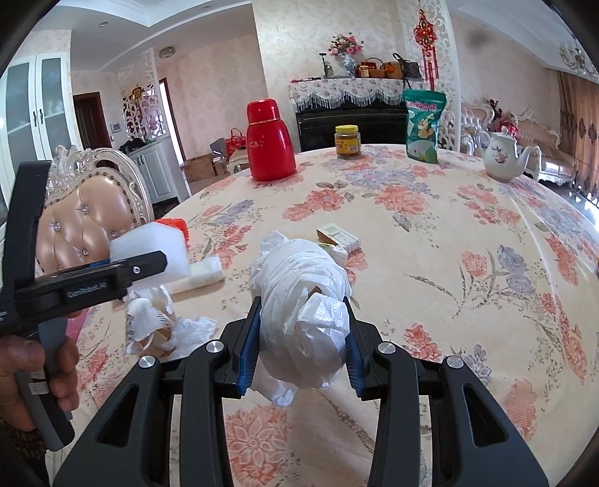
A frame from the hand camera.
<question>Tell me the distance between the camera and the foam roll seen at (150, 240). Report lengths in millimeters. Digits only.</question>
<answer>181</answer>
<question>between point (172, 81) and the crumpled white plastic bag seen at (300, 270) which is further from camera</question>
<answer>point (172, 81)</answer>
<question>what is distance of point (319, 179) to the camera
Report lengths in millimeters. Digits only.</question>
<answer>590</answer>
<question>Would you say point (417, 142) is behind point (231, 88), depth-wise, from the camera's view?</question>
<answer>no</answer>
<question>Am I right that point (330, 316) is closer to the camera than point (133, 225), or not?</question>
<answer>yes</answer>
<question>distance from camera to point (176, 290), in millimeters? Digits only.</question>
<answer>292</answer>
<question>Let me check the distance from the crumpled white plastic bag seen at (300, 270) to the foam roll seen at (150, 240). Report lengths in millimeters. Digits only.</question>
<answer>157</answer>
